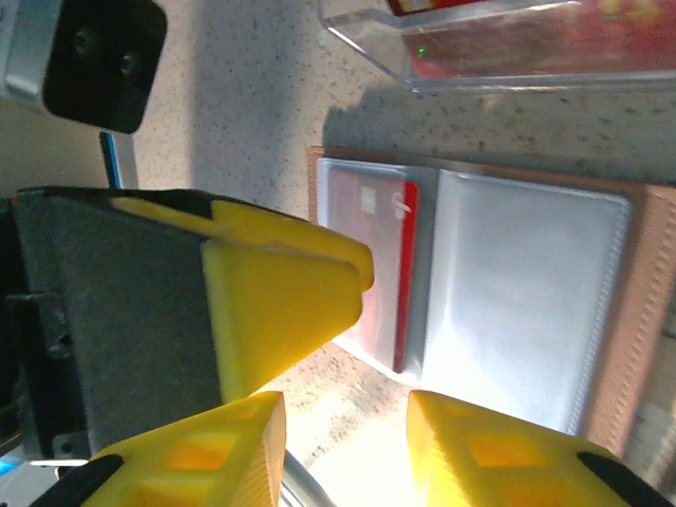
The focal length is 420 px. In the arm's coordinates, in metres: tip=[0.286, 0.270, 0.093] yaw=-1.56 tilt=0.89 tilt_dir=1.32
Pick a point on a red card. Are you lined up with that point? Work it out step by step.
Red card: at (407, 275)
Going straight down, the gripper lands at: (511, 323)
Error right in the picture ≈ -0.045 m
Error up in the picture ≈ 0.007 m
Picture right, in the arm's axes = (cos(yaw), sin(yaw)) = (cos(-1.56), sin(-1.56)) = (0.011, -1.000)
Picture up, in the arm's axes = (-sin(yaw), cos(yaw)) = (1.000, 0.011)
Move = error right × picture right + error up × picture up = -0.045 × (0.011, -1.000) + 0.007 × (1.000, 0.011) = (0.007, 0.045) m
New position = tip + move = (0.286, 0.270) + (0.007, 0.045) = (0.293, 0.315) m
Length of the move = √(0.007² + 0.045²) = 0.046 m
Lined up (within 0.02 m)? 0.046 ≥ 0.02, so no
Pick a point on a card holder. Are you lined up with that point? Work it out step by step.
Card holder: at (528, 306)
Going straight down, the gripper lands at: (511, 323)
Error right in the picture ≈ 0.005 m
Error up in the picture ≈ 0.008 m
Picture right, in the arm's axes = (cos(yaw), sin(yaw)) = (cos(-1.56), sin(-1.56)) = (0.011, -1.000)
Picture up, in the arm's axes = (-sin(yaw), cos(yaw)) = (1.000, 0.011)
Move = error right × picture right + error up × picture up = 0.005 × (0.011, -1.000) + 0.008 × (1.000, 0.011) = (0.008, -0.005) m
New position = tip + move = (0.286, 0.270) + (0.008, -0.005) = (0.294, 0.265) m
Length of the move = √(0.008² + (-0.005)²) = 0.009 m
Lined up (within 0.02 m)? 0.009 < 0.02, so yes
